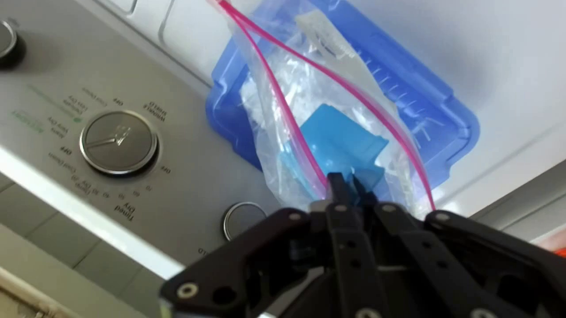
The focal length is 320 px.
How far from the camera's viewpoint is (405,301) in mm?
84

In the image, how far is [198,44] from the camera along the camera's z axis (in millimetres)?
382

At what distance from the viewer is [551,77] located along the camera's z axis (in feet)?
0.966

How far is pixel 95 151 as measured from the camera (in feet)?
1.030

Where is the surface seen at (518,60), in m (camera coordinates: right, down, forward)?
(0.211, -0.091, 0.295)

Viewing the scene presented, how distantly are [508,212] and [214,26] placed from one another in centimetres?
42.7

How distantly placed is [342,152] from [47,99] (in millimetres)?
319

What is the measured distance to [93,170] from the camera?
32.5 cm

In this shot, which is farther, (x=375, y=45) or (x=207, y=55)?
(x=207, y=55)

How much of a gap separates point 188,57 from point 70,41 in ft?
0.402

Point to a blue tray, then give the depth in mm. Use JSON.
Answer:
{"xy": [407, 66], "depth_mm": 277}

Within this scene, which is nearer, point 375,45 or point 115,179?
point 375,45

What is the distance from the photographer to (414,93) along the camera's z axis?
12.17 inches

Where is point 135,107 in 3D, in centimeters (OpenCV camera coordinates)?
(-16.4, -5.8, 35.6)

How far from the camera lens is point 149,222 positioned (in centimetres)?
33.0

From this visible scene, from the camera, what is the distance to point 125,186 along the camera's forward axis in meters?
0.331

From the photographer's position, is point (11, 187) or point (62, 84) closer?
point (62, 84)

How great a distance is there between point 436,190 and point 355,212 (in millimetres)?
294
